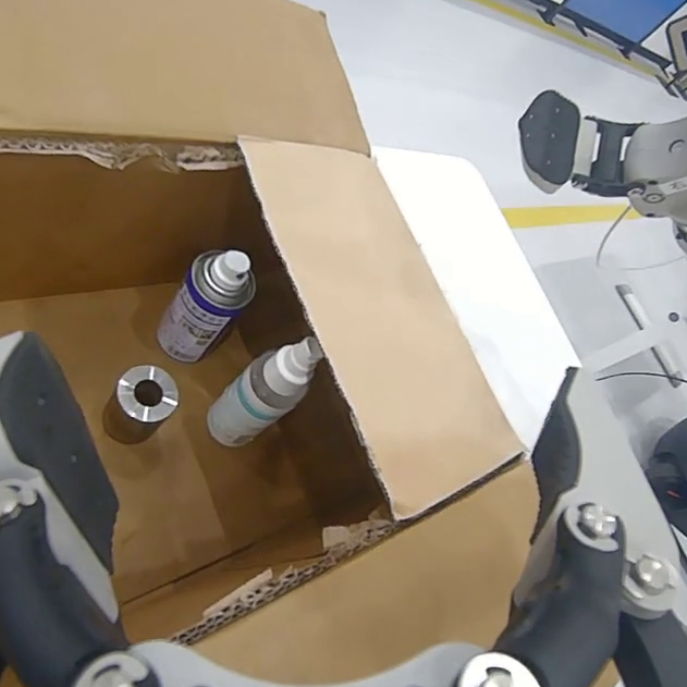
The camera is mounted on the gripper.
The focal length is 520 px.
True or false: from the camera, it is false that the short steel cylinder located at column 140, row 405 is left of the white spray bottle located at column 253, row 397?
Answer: false
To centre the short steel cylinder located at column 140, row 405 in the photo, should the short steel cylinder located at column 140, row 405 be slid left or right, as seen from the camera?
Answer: right
